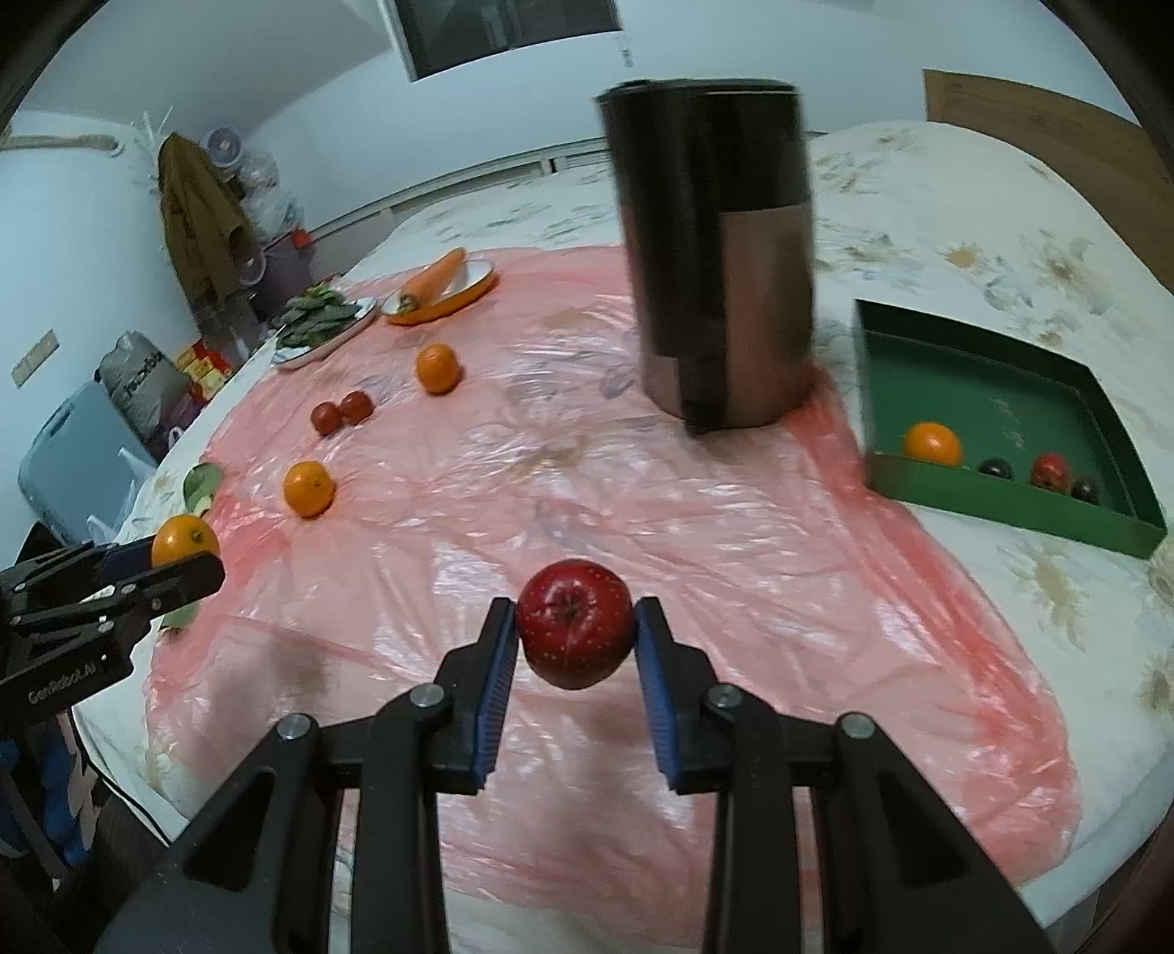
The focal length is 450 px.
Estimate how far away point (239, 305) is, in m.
1.506
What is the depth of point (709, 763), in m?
0.061
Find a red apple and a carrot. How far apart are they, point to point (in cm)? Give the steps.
Red apple: pixel (577, 621), depth ≈ 10.1 cm
Carrot: pixel (425, 286), depth ≈ 53.5 cm
Difference across the image ≈ 36.3 cm
Depth difference = 53.5 − 10.1 = 43.4 cm
Distance = √(difference across the image² + depth difference²) = √(36.3² + 43.4²) = 56.6 cm
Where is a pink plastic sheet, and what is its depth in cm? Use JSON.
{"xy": [817, 597], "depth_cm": 17.9}
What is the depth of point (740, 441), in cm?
28.7
